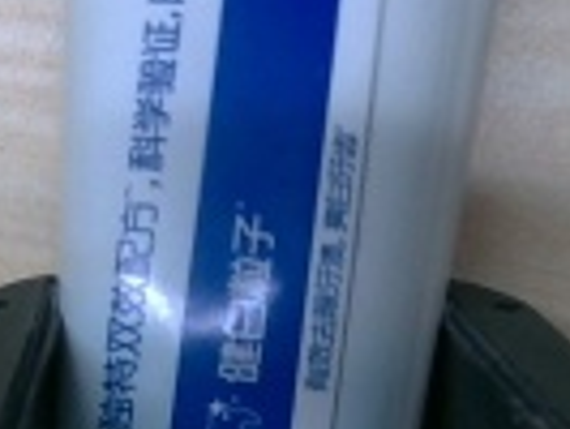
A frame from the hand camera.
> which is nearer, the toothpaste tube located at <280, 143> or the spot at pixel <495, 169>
toothpaste tube located at <280, 143>
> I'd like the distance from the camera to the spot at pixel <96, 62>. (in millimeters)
78
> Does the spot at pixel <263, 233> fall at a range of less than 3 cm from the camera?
No
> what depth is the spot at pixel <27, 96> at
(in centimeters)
11.9
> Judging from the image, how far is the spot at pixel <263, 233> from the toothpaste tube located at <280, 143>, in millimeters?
7
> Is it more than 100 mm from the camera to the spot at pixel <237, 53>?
No
